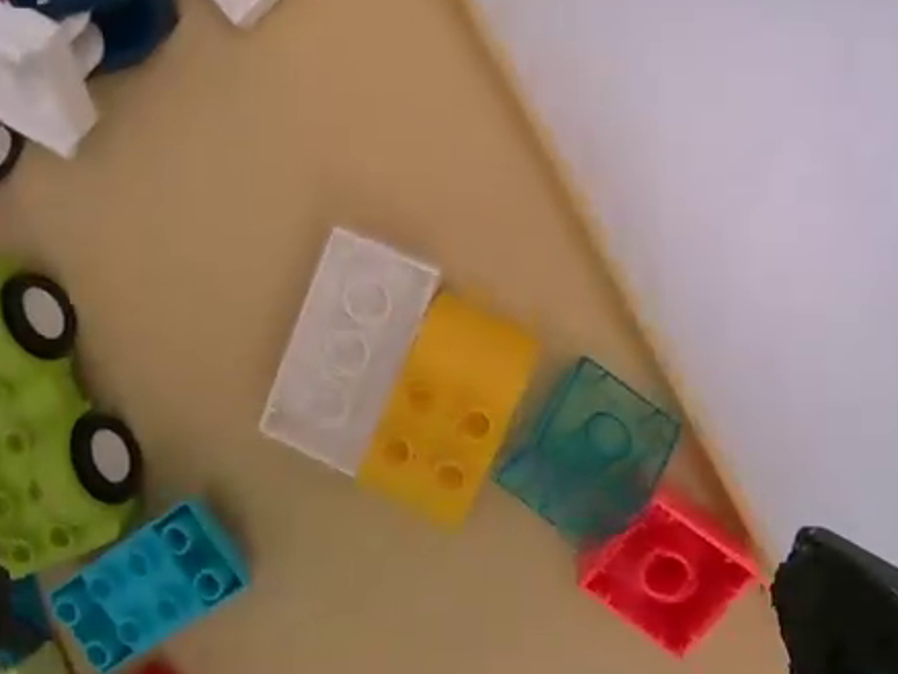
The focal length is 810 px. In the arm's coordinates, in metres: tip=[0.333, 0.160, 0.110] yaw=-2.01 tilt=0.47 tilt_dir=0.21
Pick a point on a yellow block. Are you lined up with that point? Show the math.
Yellow block: pixel (453, 405)
Spot straight below the gripper: (521, 374)
Offset right in the image ≈ -0.018 m
Offset up in the image ≈ -0.009 m
Image right, in the arm's axes = (cos(yaw), sin(yaw)) = (cos(-2.01), sin(-2.01)) = (-0.425, -0.905)
Image up, in the arm's axes = (-sin(yaw), cos(yaw)) = (0.905, -0.425)
Move = offset right * image right + offset up * image up = -0.018 * (-0.425, -0.905) + (-0.009) * (0.905, -0.425) = (0.000, 0.020) m
Target = tip + move = (0.333, 0.160) + (0.000, 0.020) = (0.333, 0.180) m
Distance to move = sqrt(0.000^2 + 0.020^2) = 0.02000 m
Lined up (within 0.02 m)? 0.02000 >= 0.02, so no
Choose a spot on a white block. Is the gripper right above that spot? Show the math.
White block: pixel (350, 348)
Spot straight below the gripper: (521, 374)
Offset right in the image ≈ -0.048 m
Offset up in the image ≈ 0.004 m
Image right, in the arm's axes = (cos(yaw), sin(yaw)) = (cos(-2.01), sin(-2.01)) = (-0.425, -0.905)
Image up, in the arm's axes = (-sin(yaw), cos(yaw)) = (0.905, -0.425)
Move = offset right * image right + offset up * image up = -0.048 * (-0.425, -0.905) + 0.004 * (0.905, -0.425) = (0.024, 0.042) m
Target = tip + move = (0.333, 0.160) + (0.024, 0.042) = (0.357, 0.202) m
Distance to move = sqrt(0.024^2 + 0.042^2) = 0.048 m
Lined up (within 0.02 m)? 0.048 >= 0.02, so no
